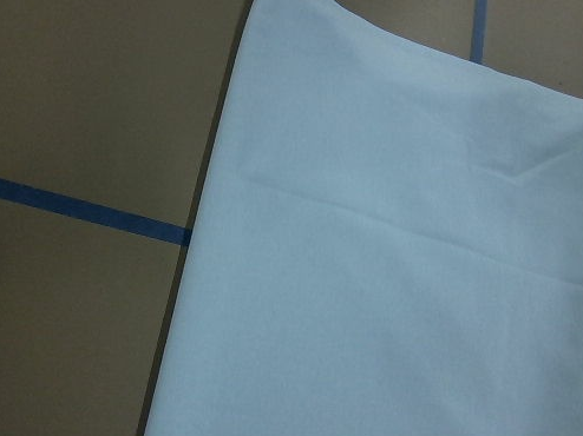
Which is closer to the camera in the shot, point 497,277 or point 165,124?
point 165,124

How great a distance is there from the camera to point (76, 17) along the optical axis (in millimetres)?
303

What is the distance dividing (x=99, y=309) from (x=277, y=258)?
0.098 metres

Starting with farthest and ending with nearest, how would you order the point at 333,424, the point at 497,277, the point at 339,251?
the point at 497,277, the point at 339,251, the point at 333,424

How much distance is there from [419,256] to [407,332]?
47 millimetres

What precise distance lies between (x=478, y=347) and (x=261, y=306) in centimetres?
13.8

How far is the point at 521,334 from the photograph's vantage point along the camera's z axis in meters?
0.351

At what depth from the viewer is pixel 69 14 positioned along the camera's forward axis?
302 millimetres

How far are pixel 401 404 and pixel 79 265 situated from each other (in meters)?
0.192

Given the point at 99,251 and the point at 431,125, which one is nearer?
the point at 99,251

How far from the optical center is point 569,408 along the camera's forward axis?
350 mm

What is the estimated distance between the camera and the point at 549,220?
38.0cm

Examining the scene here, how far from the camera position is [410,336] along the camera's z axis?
325 millimetres

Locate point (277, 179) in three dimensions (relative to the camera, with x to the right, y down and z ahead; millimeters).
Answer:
(-8, -22, 318)

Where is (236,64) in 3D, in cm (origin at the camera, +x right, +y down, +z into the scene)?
(-3.3, -9.3, 32.8)

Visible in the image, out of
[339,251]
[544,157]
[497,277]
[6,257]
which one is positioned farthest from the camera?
[544,157]

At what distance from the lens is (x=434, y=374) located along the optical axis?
0.325m

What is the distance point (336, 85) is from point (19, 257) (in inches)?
8.25

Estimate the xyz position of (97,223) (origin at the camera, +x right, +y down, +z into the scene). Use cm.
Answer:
(-10.1, 0.3, 28.2)

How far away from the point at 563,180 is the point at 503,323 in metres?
0.117

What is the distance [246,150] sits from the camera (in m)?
0.315

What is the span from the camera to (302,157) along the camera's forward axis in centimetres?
32.7

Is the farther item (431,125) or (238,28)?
(431,125)
